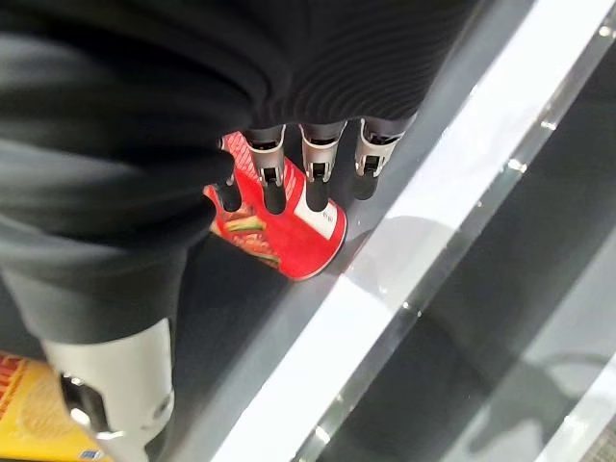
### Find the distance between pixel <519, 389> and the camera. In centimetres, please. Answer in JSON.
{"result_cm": 18.2}

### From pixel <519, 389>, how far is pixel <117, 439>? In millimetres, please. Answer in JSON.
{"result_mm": 215}

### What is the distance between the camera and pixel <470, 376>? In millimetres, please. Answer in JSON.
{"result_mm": 189}

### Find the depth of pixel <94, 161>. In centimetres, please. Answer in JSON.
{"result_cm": 4.0}

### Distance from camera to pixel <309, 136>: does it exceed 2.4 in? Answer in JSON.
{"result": true}

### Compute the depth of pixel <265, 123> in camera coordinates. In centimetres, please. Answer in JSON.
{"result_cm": 7.7}

